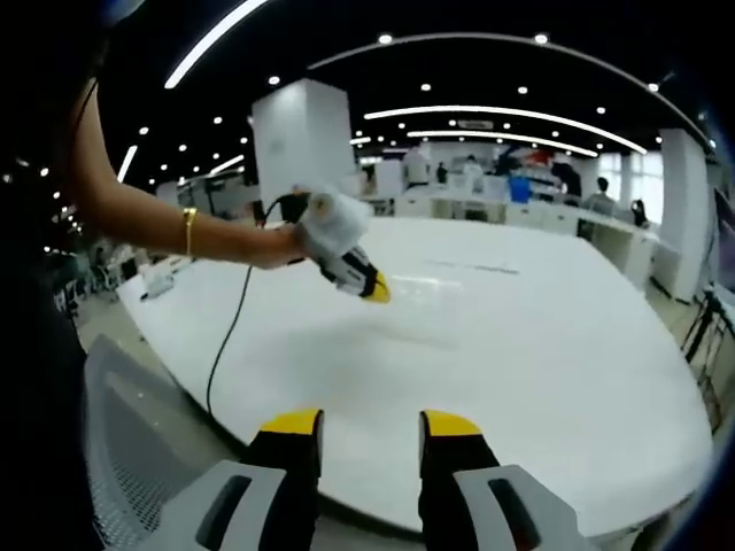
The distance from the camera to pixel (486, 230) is 90 centimeters.
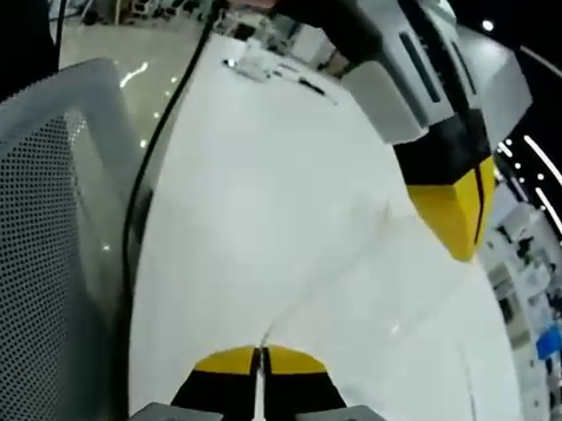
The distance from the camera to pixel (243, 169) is 38 centimeters.
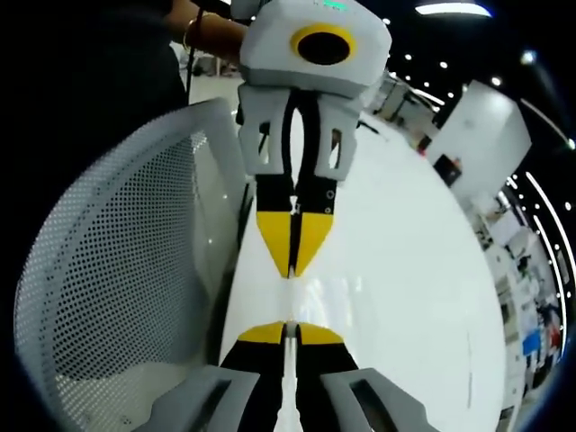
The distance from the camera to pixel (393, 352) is 21 centimeters.
